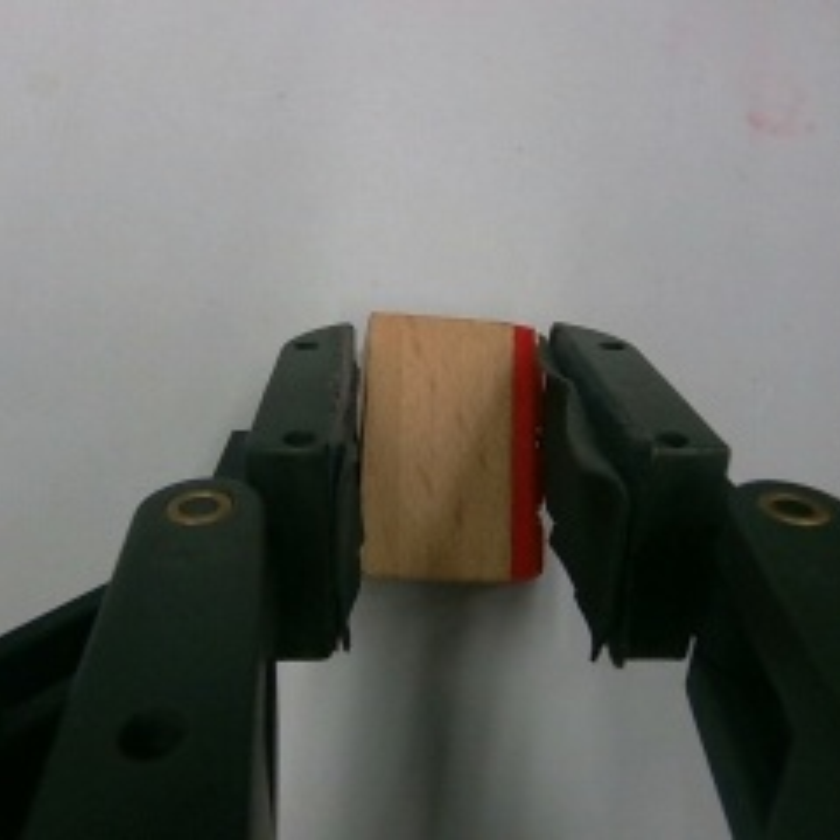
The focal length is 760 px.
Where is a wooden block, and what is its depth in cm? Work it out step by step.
Position in the image: (453, 383)
Opposite edges: (451, 320), (451, 579)
Size in pixels = 579 − 320 = 259 px
True size ≈ 3.3 cm
Depth = focal length × true size ÷ size in pixels = 760 × 3.3 ÷ 259 = 9.7 cm
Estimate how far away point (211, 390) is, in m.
0.116
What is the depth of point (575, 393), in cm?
9.1
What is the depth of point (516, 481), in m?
0.094
